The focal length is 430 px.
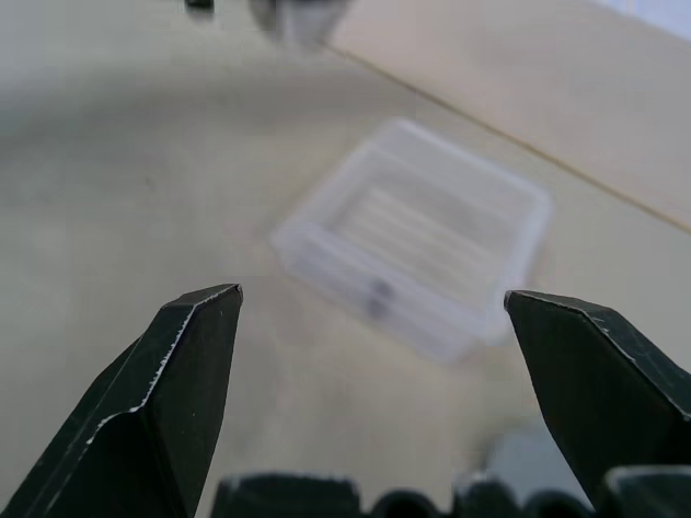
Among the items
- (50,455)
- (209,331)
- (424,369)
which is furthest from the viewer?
(424,369)

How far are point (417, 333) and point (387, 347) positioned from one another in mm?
18

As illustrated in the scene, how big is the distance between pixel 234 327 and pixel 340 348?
97mm

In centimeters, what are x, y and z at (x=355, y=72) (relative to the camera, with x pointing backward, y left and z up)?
(-33.8, -0.8, 14.6)

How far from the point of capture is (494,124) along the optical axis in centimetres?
33.2

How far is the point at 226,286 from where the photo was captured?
0.100m

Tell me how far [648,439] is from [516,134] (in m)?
0.307

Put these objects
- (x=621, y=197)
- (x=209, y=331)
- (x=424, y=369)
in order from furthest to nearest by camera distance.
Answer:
(x=621, y=197) → (x=424, y=369) → (x=209, y=331)

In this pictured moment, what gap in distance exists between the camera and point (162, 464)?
61 mm

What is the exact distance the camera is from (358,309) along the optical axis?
8.17 inches

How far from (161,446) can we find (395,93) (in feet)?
1.048

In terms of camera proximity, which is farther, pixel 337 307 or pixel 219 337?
pixel 337 307

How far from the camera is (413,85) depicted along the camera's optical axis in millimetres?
345

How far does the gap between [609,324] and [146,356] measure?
75 mm

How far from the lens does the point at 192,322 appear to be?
73mm

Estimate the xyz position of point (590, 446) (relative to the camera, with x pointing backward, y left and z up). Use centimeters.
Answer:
(-7.2, -4.1, -3.2)

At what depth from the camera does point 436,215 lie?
25.8 cm

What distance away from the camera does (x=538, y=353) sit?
0.295 feet

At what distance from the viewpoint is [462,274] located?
0.232 m

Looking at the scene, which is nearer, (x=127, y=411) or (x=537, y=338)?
(x=127, y=411)

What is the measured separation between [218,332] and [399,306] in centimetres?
13.7

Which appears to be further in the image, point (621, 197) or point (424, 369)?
point (621, 197)

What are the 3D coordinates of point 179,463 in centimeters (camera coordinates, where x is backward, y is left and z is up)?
(-6.4, 2.5, -3.1)
